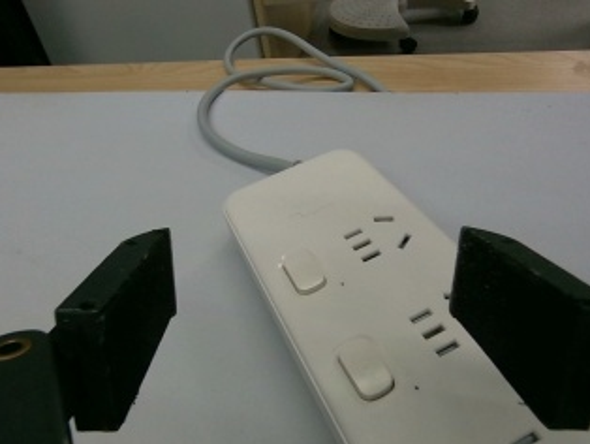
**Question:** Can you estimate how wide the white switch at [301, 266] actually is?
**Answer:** 0.5 inches

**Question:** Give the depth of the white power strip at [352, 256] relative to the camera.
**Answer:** 6.0 inches

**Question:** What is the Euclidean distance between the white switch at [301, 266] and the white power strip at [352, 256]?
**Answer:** 0.8 inches

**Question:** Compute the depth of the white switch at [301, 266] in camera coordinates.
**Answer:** 6.0 inches

